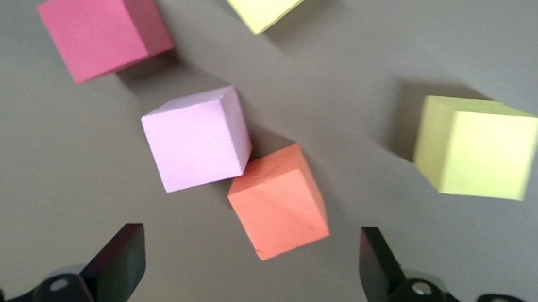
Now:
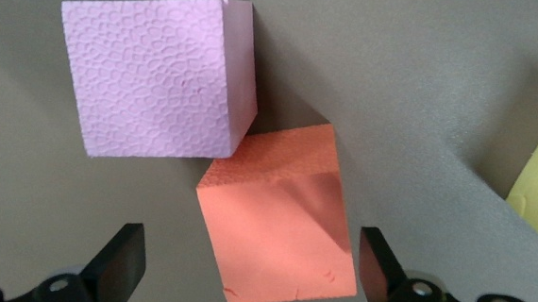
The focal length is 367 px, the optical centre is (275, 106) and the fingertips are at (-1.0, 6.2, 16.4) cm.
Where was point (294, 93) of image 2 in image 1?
[270, 131]
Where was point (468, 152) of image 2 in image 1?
[381, 139]
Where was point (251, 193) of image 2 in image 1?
[258, 192]
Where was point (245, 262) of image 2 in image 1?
[264, 231]
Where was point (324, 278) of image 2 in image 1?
[309, 230]
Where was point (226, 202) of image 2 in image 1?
[245, 199]
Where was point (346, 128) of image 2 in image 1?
[306, 143]
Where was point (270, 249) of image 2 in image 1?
[275, 220]
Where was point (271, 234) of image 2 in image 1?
[274, 212]
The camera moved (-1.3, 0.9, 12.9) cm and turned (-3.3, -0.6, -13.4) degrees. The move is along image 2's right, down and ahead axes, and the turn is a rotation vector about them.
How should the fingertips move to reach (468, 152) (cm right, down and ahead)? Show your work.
Same point in image 1: (381, 139)
Lens distortion: small
Corrected for the turn = (381, 139) rotated by (3.3, 0.6, 13.4) degrees = (376, 142)
Disparity in x = 376 - 468 = -92 px
Pixels from centre = 376 - 275 = 101 px
Depth = (focal length · move right - pixels from centre · move ahead) / disparity = (367 · (-1.3) - 101 · 12.9) / (-92) = (-477.1 - 1302.9) / (-92) = -1780 / (-92) = 19.3 cm
Right of the camera = (x - centre x) · depth / focal length = (468 - 275) · 19.3 / 367 = 10.1 cm
Down from the camera = (y - centre y) · depth / focal length = (152 - 106) · 19.3 / 367 = 2.4 cm
Offset = (right, down, depth) - fingertips = (10.1, 2.4, 19.3) - (-1.0, 6.2, 16.4) = (11.1, -3.8, 2.9) cm
Between the fingers? no
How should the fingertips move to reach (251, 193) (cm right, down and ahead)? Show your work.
Same point in image 1: (258, 192)
Lens distortion: small
Corrected for the turn = (258, 192) rotated by (3.3, 0.6, 13.4) degrees = (245, 164)
Disparity in y = 164 - 193 = -29 px
Pixels from centre = 164 - 106 = 58 px
Depth = (focal length · move down - pixels from centre · move ahead) / disparity = (367 · 0.9 - 58 · 12.9) / (-29) = (330.3 - 748.2) / (-29) = -417.9 / (-29) = 14.4 cm
Right of the camera = (x - centre x) · depth / focal length = (251 - 275) · 14.4 / 367 = -0.9 cm
Down from the camera = (y - centre y) · depth / focal length = (193 - 106) · 14.4 / 367 = 3.4 cm
Offset = (right, down, depth) - fingertips = (-0.9, 3.4, 14.4) - (-1.0, 6.2, 16.4) = (0.1, -2.8, -2.0) cm
Between the fingers? no
